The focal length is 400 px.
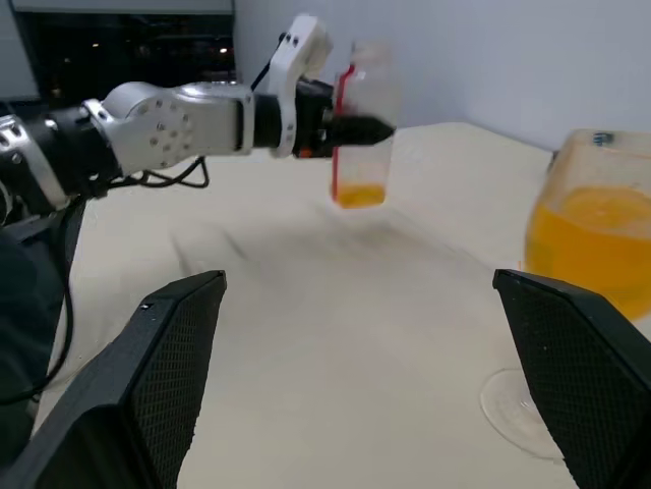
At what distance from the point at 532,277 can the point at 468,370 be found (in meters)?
0.22

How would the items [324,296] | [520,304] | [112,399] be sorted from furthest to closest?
[324,296]
[520,304]
[112,399]

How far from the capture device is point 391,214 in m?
0.48

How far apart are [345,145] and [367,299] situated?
14.4 cm

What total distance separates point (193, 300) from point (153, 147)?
0.836ft

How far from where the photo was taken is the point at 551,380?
7.8 cm

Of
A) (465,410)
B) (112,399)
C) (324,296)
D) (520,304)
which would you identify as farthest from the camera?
(324,296)

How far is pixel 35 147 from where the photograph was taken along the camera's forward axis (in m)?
0.26

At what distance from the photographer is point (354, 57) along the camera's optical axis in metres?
0.35

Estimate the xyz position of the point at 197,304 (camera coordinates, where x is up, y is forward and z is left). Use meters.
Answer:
(-0.012, 0.082, 0.025)

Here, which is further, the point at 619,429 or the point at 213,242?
the point at 213,242

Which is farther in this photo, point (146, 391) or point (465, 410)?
point (465, 410)

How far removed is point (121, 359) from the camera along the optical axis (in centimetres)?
6.2

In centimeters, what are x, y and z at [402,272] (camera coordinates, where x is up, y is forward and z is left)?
(-2.8, 38.4, -7.7)

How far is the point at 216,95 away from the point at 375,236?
0.22 m

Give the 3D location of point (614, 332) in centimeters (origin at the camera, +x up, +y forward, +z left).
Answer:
(-1.5, 6.7, -4.9)

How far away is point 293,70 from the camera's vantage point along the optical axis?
1.079ft

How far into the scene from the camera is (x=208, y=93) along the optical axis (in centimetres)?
31.4

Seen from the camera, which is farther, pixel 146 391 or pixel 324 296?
pixel 324 296

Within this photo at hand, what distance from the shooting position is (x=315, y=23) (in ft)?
1.04

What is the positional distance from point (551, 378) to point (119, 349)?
3.13 inches

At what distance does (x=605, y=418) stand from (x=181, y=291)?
77mm

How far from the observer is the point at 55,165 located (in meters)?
0.27
